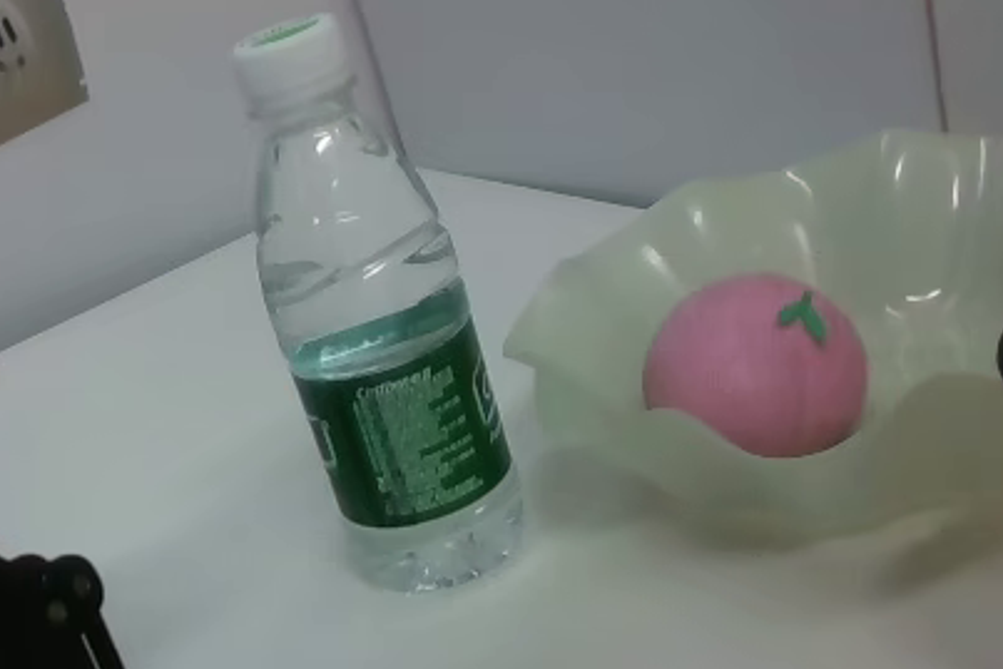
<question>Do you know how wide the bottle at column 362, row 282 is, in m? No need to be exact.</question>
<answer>About 0.06 metres.</answer>
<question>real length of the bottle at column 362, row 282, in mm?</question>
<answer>179 millimetres end to end.</answer>
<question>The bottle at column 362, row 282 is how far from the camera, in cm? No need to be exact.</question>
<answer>Roughly 44 centimetres.</answer>
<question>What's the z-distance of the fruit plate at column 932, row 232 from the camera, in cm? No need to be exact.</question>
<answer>About 53 centimetres.</answer>
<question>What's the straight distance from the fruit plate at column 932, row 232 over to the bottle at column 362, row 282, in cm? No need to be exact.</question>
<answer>The distance is about 23 centimetres.</answer>
